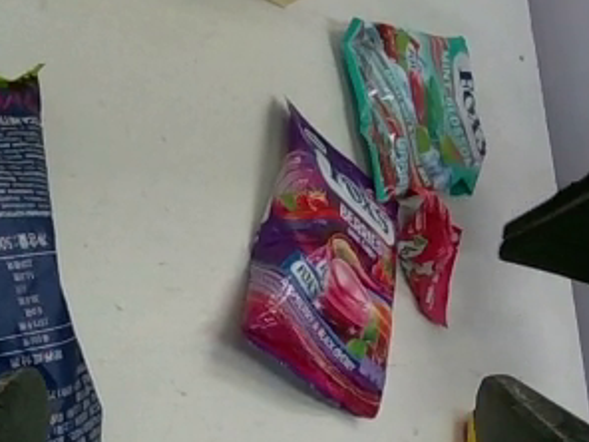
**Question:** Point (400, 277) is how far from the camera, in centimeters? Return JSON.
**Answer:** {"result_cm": 57.5}

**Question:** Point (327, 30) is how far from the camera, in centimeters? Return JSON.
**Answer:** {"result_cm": 56.6}

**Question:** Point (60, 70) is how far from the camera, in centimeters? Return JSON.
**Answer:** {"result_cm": 38.7}

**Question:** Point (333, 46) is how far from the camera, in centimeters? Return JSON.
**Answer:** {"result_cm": 56.8}

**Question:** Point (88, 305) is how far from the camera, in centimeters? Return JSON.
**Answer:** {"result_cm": 36.9}

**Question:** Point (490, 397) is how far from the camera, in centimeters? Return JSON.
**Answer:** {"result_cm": 13.5}

